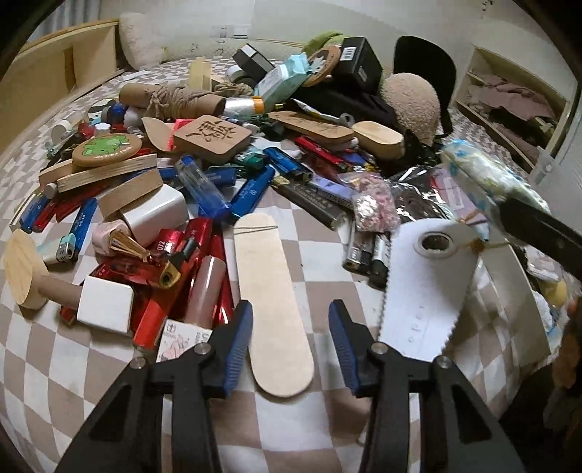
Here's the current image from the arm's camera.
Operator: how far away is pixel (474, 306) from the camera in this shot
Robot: Roughly 15.8 centimetres.
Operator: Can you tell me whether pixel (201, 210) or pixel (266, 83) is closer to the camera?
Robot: Going with pixel (201, 210).
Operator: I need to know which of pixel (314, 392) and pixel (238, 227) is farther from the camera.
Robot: Pixel (238, 227) is deeper.
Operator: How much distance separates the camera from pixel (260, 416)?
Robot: The camera is 9.6 centimetres from pixel (260, 416).
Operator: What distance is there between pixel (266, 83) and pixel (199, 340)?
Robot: About 40.7 centimetres apart.
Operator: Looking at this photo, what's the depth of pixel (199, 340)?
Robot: It's about 10.2 centimetres away.
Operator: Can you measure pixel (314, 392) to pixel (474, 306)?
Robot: Straight line: 17.8 centimetres.
